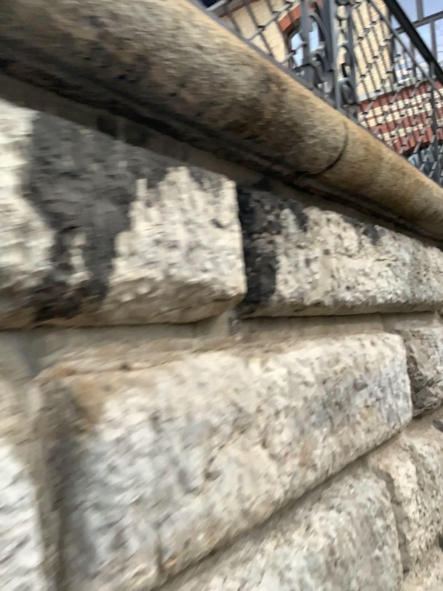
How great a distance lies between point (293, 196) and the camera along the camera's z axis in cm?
149

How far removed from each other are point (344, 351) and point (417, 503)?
73 cm

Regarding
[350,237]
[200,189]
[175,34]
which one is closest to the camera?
[175,34]

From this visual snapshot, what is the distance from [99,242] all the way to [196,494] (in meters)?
0.47

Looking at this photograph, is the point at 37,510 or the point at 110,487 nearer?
the point at 37,510

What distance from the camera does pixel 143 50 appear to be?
801 mm

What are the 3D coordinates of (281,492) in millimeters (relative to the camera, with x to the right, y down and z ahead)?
(134, 445, 1087)

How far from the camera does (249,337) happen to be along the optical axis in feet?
4.03

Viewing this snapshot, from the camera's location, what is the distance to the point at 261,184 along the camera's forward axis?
1422 millimetres

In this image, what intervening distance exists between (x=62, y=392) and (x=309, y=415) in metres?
0.69

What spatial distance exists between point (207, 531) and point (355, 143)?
44.9 inches

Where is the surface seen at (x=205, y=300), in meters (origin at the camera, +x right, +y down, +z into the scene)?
(-0.03, 0.02, 1.02)

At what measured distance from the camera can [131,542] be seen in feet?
2.49

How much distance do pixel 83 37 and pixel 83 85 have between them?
127mm

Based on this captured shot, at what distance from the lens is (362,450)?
1.52 m

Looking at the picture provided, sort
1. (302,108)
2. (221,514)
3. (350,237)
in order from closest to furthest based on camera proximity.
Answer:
(221,514)
(302,108)
(350,237)

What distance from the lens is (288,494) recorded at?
1.11 metres

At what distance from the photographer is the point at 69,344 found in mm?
821

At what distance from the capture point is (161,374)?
889 mm

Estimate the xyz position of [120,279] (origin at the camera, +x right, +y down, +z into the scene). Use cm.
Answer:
(-17, -2, 82)

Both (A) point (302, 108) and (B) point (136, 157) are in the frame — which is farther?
(A) point (302, 108)

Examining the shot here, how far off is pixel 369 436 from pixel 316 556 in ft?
1.70

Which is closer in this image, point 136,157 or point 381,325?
point 136,157
